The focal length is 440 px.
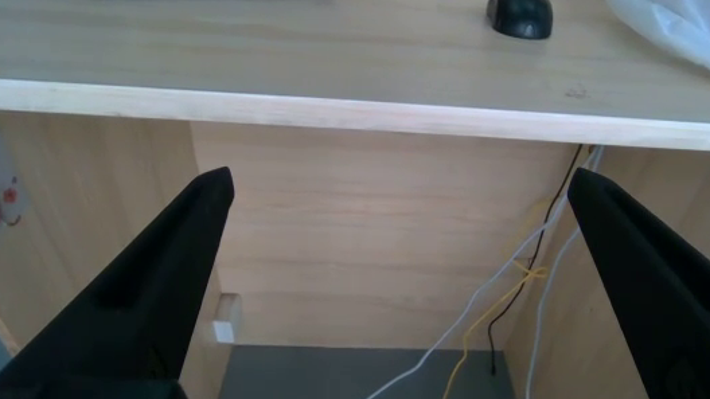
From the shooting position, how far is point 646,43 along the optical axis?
35.4cm

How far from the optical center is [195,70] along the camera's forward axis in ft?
0.760

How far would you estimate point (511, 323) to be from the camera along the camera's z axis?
1055mm

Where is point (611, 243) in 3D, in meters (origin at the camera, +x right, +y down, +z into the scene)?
(0.065, 0.011, 0.107)

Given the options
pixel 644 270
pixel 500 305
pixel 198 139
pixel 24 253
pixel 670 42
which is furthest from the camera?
pixel 500 305

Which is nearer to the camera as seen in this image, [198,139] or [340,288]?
[198,139]

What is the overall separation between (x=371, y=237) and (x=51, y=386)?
84.8 centimetres

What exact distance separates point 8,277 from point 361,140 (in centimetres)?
53.3

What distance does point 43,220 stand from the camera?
0.387m

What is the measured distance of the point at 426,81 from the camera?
9.48 inches

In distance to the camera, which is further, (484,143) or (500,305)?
(500,305)

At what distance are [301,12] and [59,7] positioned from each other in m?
0.177

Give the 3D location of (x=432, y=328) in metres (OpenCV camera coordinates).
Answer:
(0.200, 0.336, 1.116)

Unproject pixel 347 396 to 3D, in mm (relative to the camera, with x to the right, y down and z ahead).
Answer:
(-18, 484, 1054)

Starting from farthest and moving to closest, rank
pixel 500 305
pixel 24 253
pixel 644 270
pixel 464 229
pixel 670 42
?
pixel 500 305, pixel 464 229, pixel 24 253, pixel 670 42, pixel 644 270

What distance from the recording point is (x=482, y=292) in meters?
1.009

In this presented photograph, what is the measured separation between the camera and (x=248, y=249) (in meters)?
0.924

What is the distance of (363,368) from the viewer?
3.610ft

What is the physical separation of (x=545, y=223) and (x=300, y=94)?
2.583 ft

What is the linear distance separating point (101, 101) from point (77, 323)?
16.5cm

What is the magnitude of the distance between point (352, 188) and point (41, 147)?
52.4cm

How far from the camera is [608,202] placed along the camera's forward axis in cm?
11.0

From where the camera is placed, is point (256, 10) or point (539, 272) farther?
point (539, 272)
